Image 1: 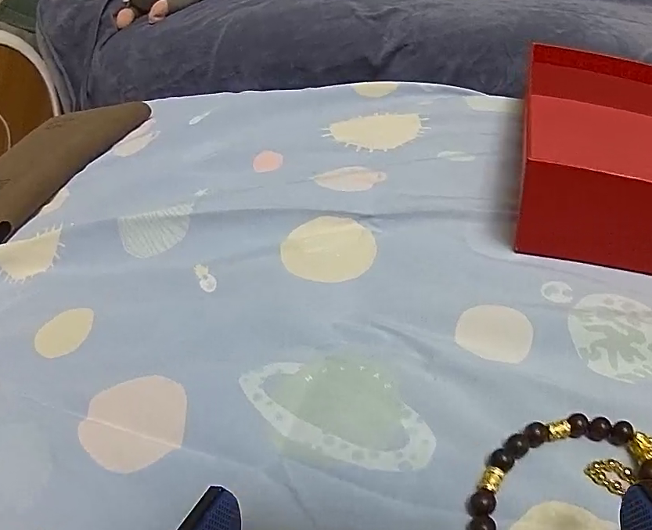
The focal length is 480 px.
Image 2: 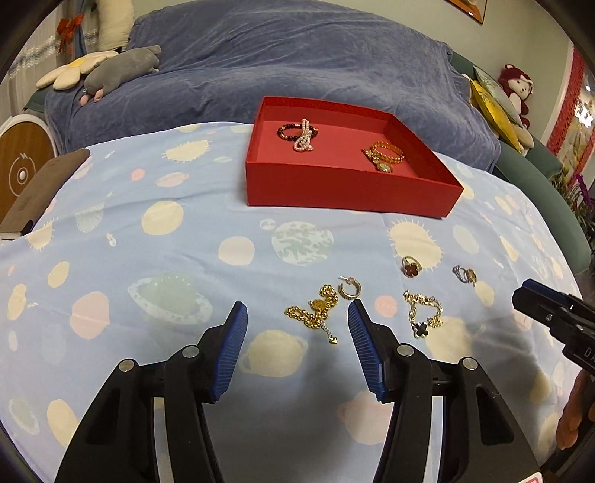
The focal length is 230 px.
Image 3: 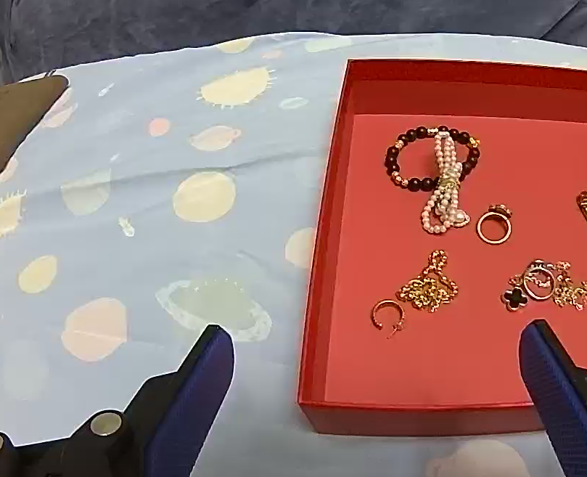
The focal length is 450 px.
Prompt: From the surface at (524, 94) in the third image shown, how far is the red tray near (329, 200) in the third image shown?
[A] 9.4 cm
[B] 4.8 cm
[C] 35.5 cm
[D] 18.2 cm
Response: D

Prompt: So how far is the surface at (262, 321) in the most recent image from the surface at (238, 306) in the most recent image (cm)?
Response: 1.7 cm

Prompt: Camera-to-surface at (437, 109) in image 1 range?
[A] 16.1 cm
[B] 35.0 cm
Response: B

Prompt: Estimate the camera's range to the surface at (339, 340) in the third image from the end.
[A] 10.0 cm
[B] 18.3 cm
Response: B

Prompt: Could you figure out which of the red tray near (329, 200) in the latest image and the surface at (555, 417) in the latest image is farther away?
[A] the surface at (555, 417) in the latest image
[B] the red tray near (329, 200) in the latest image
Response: B

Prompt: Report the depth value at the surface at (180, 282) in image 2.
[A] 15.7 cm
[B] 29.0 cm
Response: A

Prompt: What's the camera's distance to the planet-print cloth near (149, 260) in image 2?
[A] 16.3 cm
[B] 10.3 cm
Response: A

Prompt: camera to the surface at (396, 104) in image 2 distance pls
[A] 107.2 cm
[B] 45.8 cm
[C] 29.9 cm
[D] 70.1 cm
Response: D

